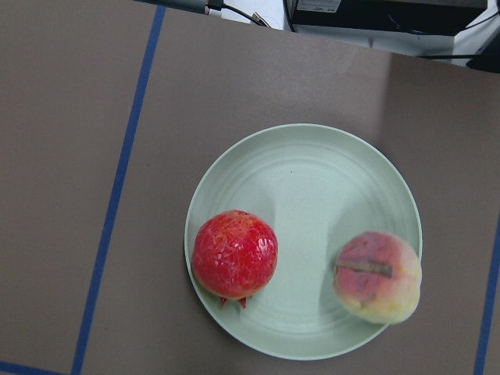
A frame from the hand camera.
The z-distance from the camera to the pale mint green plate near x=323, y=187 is 377mm.
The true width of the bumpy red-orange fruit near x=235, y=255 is 75mm.
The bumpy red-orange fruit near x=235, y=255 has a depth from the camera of 296mm.
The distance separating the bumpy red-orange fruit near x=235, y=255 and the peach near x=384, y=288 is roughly 133mm.
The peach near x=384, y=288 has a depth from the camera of 311mm.
